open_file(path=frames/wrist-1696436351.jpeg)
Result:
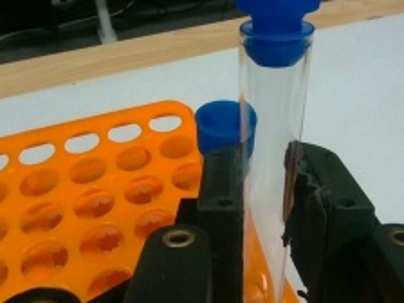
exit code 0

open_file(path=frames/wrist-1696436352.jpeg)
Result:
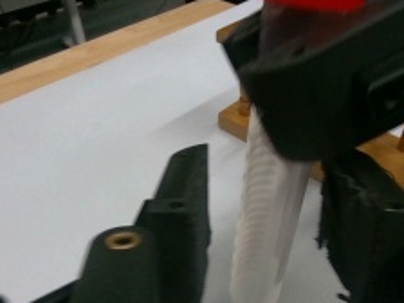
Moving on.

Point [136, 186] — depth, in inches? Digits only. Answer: 11.2
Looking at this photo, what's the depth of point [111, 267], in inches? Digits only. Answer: 3.1
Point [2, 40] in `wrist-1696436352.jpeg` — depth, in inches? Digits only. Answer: 77.0
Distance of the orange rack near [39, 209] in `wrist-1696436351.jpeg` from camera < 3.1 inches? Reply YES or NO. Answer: NO
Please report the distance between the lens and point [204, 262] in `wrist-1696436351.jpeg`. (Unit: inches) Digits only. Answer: 2.6
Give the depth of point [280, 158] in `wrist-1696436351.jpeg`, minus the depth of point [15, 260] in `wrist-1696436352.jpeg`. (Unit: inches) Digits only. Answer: -6.6
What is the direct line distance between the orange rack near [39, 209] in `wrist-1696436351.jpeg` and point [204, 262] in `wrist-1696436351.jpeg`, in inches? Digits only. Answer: 5.4
